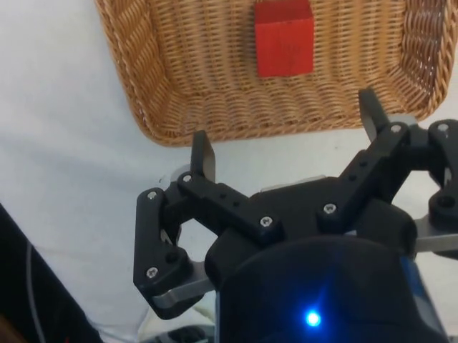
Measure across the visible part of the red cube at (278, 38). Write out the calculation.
True size ≈ 4.9 cm
Edges: (256, 39), (313, 37)
Apparent size = sqrt((313 - 256)^2 + (39 - 37)^2) = 57 px
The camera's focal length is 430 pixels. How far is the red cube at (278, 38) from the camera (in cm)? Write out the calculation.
Depth = focal length * true size / apparent size = 430 * 4.9 / 57 = 37.0 cm
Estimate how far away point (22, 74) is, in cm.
47.2
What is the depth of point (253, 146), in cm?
53.4
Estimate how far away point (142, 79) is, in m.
0.418
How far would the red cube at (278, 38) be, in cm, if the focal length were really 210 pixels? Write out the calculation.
Depth = focal length * true size / apparent size = 210 * 4.9 / 57 = 18.1 cm
